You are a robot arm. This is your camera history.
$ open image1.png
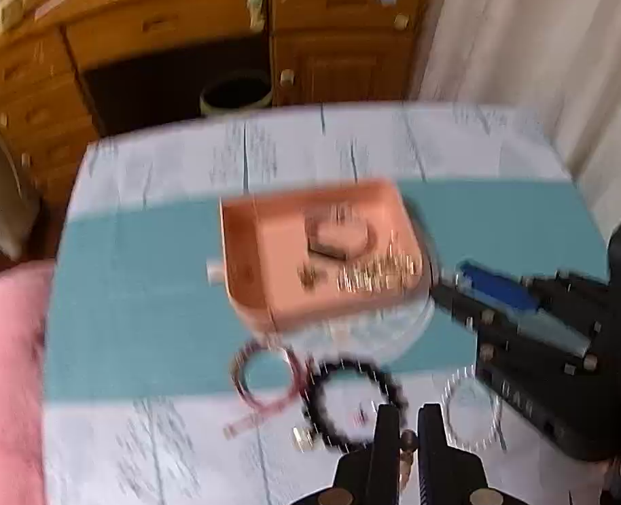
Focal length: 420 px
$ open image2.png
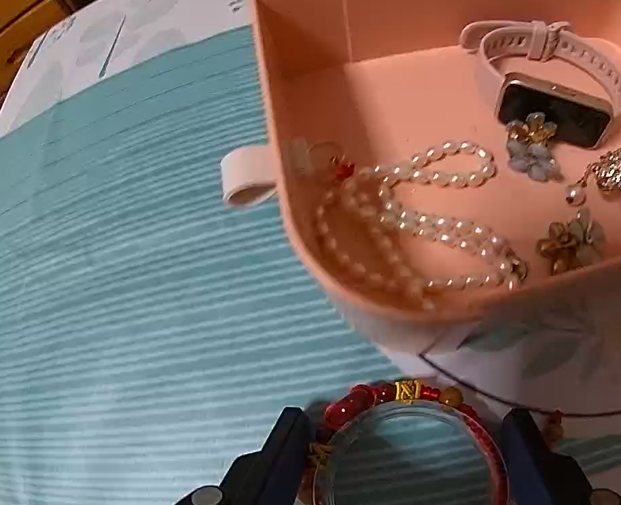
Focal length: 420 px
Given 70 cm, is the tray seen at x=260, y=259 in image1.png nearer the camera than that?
Yes

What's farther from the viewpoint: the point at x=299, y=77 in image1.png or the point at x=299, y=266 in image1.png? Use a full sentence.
Between the point at x=299, y=77 in image1.png and the point at x=299, y=266 in image1.png, the greater distance from the camera belongs to the point at x=299, y=77 in image1.png.

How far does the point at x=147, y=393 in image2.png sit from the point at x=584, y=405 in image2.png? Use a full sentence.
The segment joining the point at x=584, y=405 in image2.png and the point at x=147, y=393 in image2.png has a length of 15.0 cm.

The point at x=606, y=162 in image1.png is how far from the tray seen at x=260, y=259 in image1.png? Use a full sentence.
The estimated distance from the point at x=606, y=162 in image1.png to the tray seen at x=260, y=259 in image1.png is 45.1 cm.

